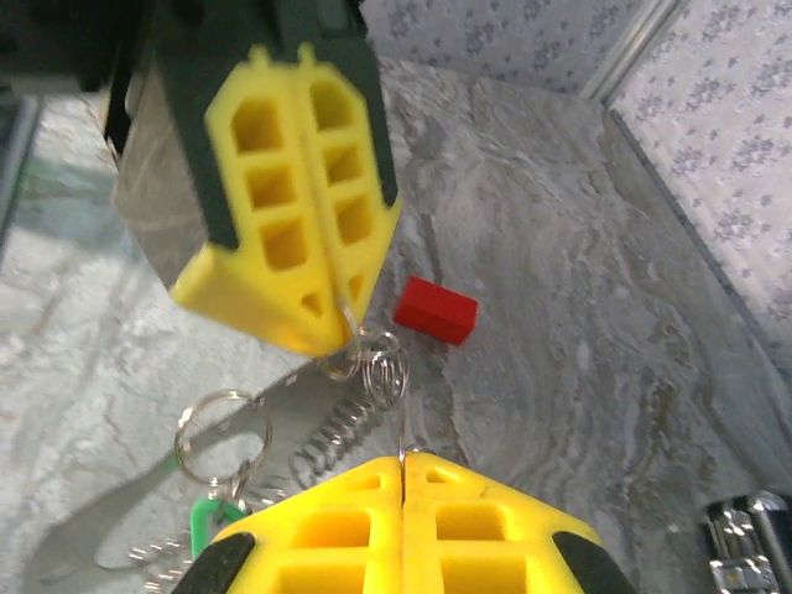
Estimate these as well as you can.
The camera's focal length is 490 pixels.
Can I get the width of the block at (433,309)? Roughly is fine. Answer in a sentence.
The breadth of the block at (433,309) is about 39 mm.
Give the true size of the block at (433,309) along its longest axis. Roughly is fine. Answer in a sentence.
The physical length of the block at (433,309) comes to roughly 61 mm.
What distance separates the block at (433,309) from the camera? Roughly is fine. Answer in a sentence.
The depth at the block at (433,309) is 375 mm.
